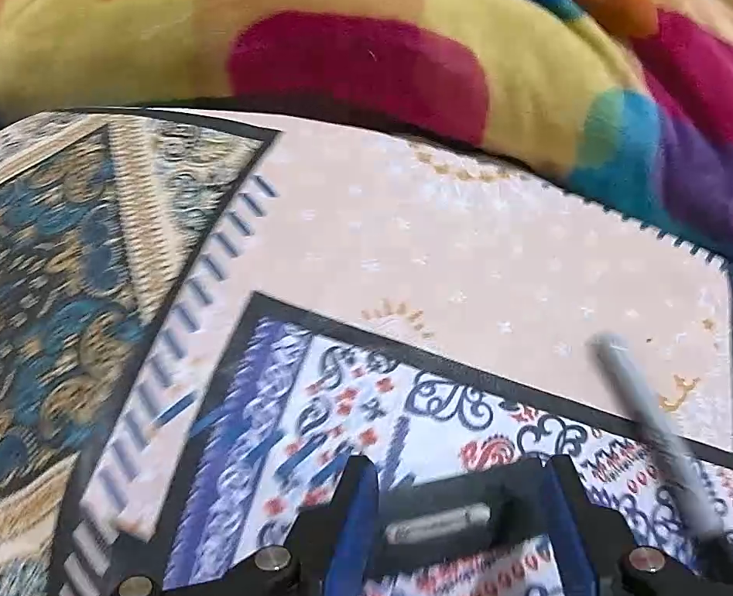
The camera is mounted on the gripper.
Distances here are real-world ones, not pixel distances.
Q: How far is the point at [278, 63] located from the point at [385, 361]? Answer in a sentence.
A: The point at [385, 361] lies at a distance from the point at [278, 63] of about 0.171m.
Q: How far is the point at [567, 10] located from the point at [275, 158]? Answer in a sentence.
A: The point at [275, 158] lies at a distance from the point at [567, 10] of about 0.196m.
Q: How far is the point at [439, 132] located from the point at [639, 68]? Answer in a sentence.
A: The point at [639, 68] lies at a distance from the point at [439, 132] of about 0.131m.
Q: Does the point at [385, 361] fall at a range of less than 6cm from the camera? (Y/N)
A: N
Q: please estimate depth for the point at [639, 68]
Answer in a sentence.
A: Seen from the camera, the point at [639, 68] lies at a depth of 0.228m.
